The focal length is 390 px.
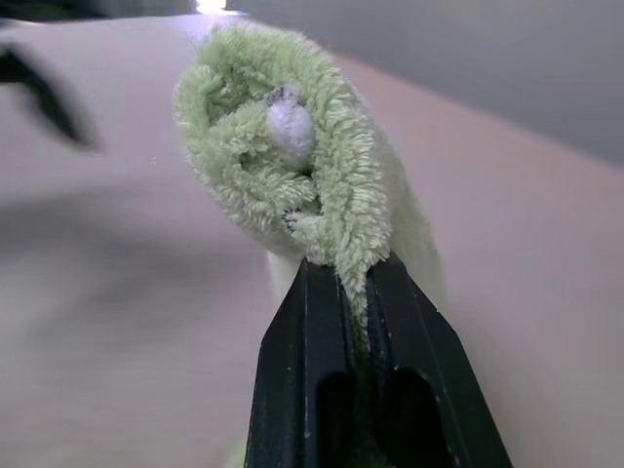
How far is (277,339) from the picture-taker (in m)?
0.065

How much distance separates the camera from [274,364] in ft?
0.203

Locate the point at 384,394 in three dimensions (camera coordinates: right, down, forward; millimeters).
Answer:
(13, 26, 62)

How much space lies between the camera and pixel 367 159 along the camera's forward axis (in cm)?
8.0

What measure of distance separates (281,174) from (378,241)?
27 mm

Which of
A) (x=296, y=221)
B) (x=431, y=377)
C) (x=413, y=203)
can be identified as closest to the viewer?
(x=431, y=377)

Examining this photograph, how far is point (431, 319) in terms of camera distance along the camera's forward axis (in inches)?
2.60

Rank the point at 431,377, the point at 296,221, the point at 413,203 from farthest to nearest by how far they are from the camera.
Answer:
1. the point at 413,203
2. the point at 296,221
3. the point at 431,377

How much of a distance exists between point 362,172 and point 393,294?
0.087 feet

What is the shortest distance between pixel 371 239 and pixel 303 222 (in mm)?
15

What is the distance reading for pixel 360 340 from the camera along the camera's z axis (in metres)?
0.071

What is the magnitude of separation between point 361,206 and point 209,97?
47 mm

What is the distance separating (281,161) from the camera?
85mm

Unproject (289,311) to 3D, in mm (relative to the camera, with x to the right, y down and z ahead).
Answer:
(-3, 14, 68)

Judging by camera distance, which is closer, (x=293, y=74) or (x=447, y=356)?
(x=447, y=356)

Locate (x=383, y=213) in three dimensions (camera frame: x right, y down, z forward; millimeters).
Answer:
(15, -4, 77)

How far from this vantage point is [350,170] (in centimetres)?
7.9

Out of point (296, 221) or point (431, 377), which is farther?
point (296, 221)

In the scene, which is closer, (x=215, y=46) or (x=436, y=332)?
(x=436, y=332)

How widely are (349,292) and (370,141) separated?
3.2cm

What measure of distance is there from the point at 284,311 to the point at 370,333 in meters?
0.016

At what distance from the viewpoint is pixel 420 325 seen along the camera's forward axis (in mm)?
65

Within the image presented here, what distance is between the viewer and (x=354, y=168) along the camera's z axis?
0.261ft
